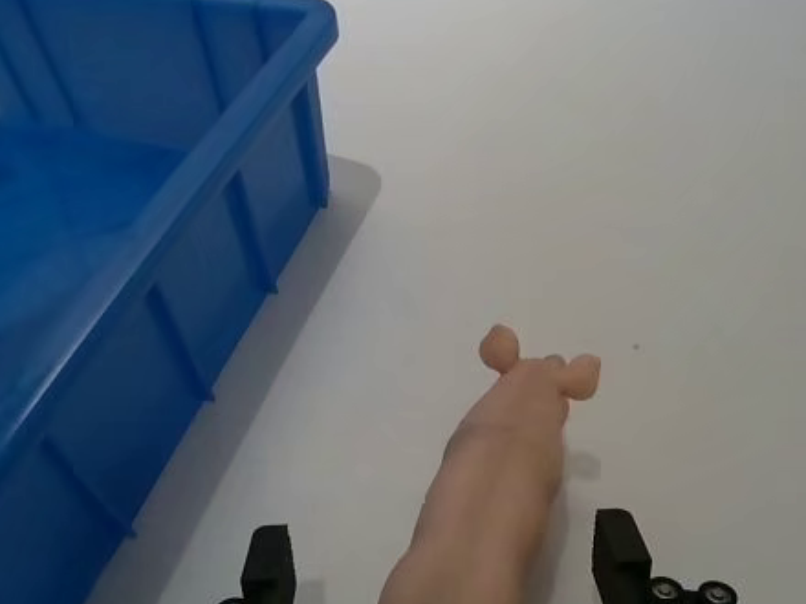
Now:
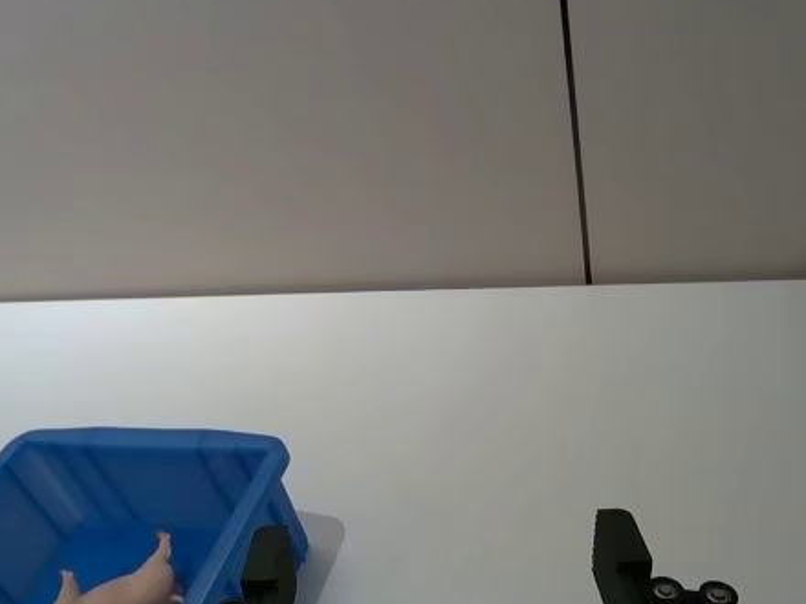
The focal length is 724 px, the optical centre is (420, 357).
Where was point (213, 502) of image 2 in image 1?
[201, 106]
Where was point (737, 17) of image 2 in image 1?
out of view
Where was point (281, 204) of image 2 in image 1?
out of view
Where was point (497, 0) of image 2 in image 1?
out of view
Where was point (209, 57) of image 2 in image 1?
out of view
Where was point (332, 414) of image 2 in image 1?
[362, 49]
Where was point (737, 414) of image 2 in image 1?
out of view
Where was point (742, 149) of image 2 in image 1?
out of view
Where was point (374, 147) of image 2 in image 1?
out of view
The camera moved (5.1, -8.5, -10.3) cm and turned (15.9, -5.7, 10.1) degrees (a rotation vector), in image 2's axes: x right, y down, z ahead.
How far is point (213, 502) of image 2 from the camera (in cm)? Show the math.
In image 1: (201, 106)
Lens distortion: small
Without the rotation = (201, 106) rotated by (-15.9, 5.7, -10.1) degrees = (265, 351)
Parallax in y = 351 - 502 = -151 px
Pixels from centre = 351 - 357 = -6 px
Depth = (focal length * move down - pixels from centre * move ahead) / parallax = (724 * (-8.5) - (-6) * (-10.3)) / (-151) = (-6154 - 61.8) / (-151) = -6215.8 / (-151) = 41.2 cm
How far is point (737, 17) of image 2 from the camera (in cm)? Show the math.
In image 1: out of view, so can't triangulate
Depth by eye ≈ 41.6 cm
